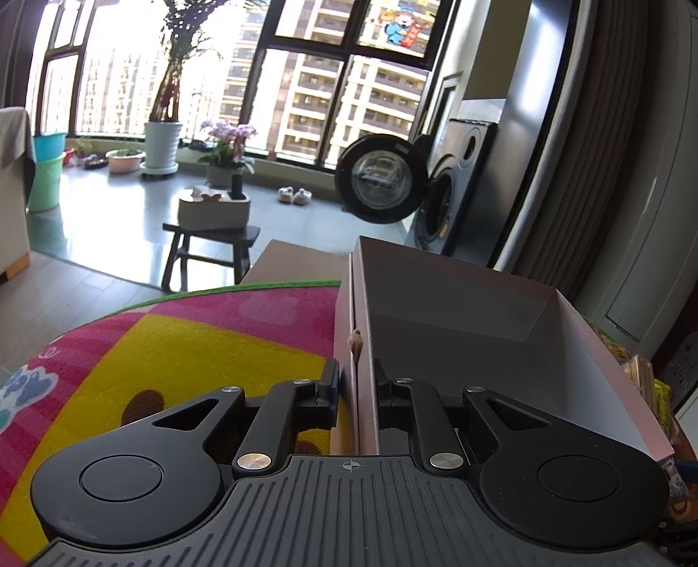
### depth from camera for the spot at <558, 338>
I need it in centimetres.
About 23.5 centimeters.

### I want to know how far the spot at <109, 198> is from the camera. I need it in centimetres.
154.3 centimeters, roughly.

### How far is the spot at <218, 201> from the spot at <456, 458> in centimetres?
Around 101.0 centimeters.

